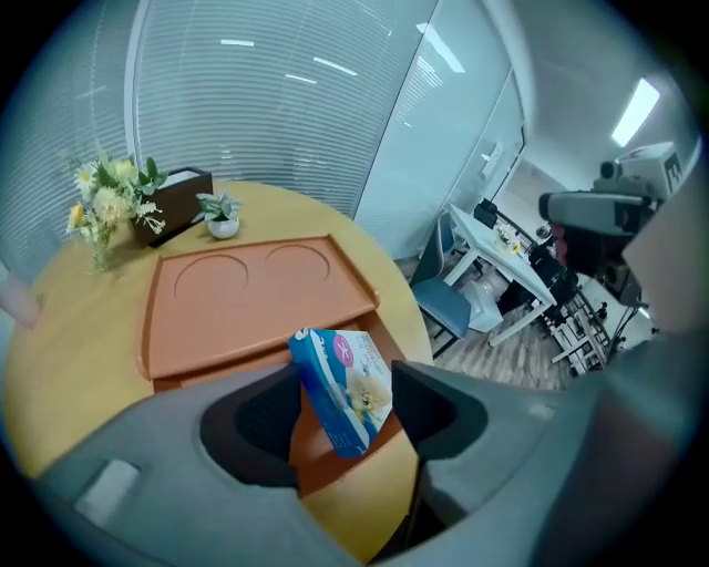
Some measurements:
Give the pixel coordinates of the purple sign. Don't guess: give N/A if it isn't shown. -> N/A
Which is more close to camera, the point at 424,338 or the point at 492,178? -> The point at 424,338
Of the point at 425,339 and the point at 353,217, which one is farther from the camera? -> The point at 353,217
Locate an orange container with one point. Don't guess: give N/A if it isn't shown. -> 249,305
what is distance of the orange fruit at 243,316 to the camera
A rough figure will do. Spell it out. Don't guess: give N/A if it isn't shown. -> N/A
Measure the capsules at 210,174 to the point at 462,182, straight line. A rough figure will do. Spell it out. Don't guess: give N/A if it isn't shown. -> N/A
